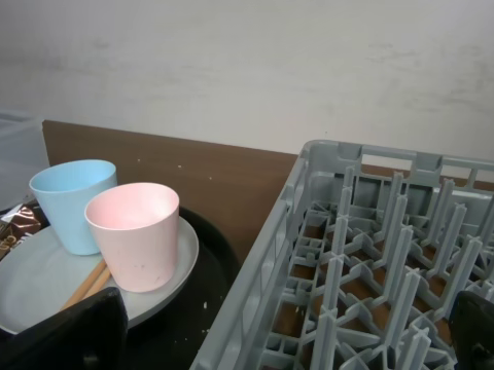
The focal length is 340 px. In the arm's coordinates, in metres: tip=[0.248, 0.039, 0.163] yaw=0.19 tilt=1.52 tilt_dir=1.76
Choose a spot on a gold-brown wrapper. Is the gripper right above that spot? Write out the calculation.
Gold-brown wrapper: pixel (20, 224)
Where the gripper would land: below the picture
Error right in the picture ≈ -0.279 m
Error up in the picture ≈ 0.227 m
Picture right, in the arm's axes = (cos(yaw), sin(yaw)) = (cos(0.19), sin(0.19)) = (0.982, 0.189)
Picture up, in the arm's axes = (-sin(yaw), cos(yaw)) = (-0.189, 0.982)
Move = error right · picture right + error up · picture up = -0.279 · (0.982, 0.189) + 0.227 · (-0.189, 0.982) = (-0.317, 0.170) m
New position = tip + move = (0.248, 0.039) + (-0.317, 0.170) = (-0.069, 0.209) m
Length of the move = √((-0.317)² + 0.170²) = 0.360 m
Lined up (within 0.02 m)? 0.360 ≥ 0.02, so no
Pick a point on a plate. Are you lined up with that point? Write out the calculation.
Plate: pixel (37, 276)
Where the gripper would land: below the picture
Error right in the picture ≈ -0.238 m
Error up in the picture ≈ 0.180 m
Picture right, in the arm's axes = (cos(yaw), sin(yaw)) = (cos(0.19), sin(0.19)) = (0.982, 0.189)
Picture up, in the arm's axes = (-sin(yaw), cos(yaw)) = (-0.189, 0.982)
Move = error right · picture right + error up · picture up = -0.238 · (0.982, 0.189) + 0.180 · (-0.189, 0.982) = (-0.268, 0.132) m
New position = tip + move = (0.248, 0.039) + (-0.268, 0.132) = (-0.020, 0.171) m
Length of the move = √((-0.268)² + 0.132²) = 0.299 m
Lined up (within 0.02 m)? 0.299 ≥ 0.02, so no
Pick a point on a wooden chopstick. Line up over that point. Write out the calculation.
Wooden chopstick: pixel (91, 279)
Where the gripper would land: below the picture
Error right in the picture ≈ -0.171 m
Error up in the picture ≈ 0.162 m
Picture right, in the arm's axes = (cos(yaw), sin(yaw)) = (cos(0.19), sin(0.19)) = (0.982, 0.189)
Picture up, in the arm's axes = (-sin(yaw), cos(yaw)) = (-0.189, 0.982)
Move = error right · picture right + error up · picture up = -0.171 · (0.982, 0.189) + 0.162 · (-0.189, 0.982) = (-0.199, 0.127) m
New position = tip + move = (0.248, 0.039) + (-0.199, 0.127) = (0.049, 0.166) m
Length of the move = √((-0.199)² + 0.127²) = 0.236 m
Already lined up (within 0.02 m)? 0.236 ≥ 0.02, so no
